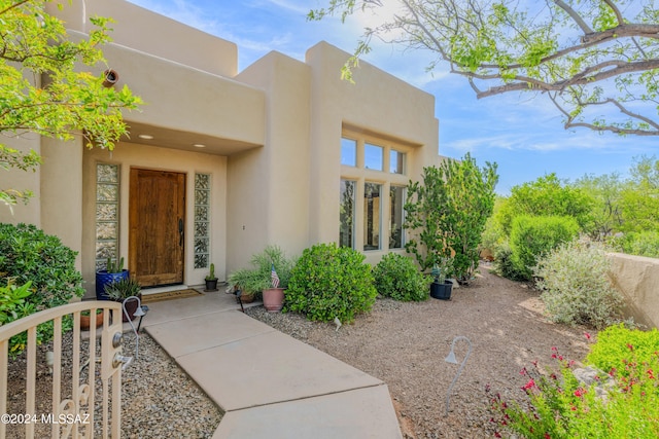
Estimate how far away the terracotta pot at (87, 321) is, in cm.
465.8
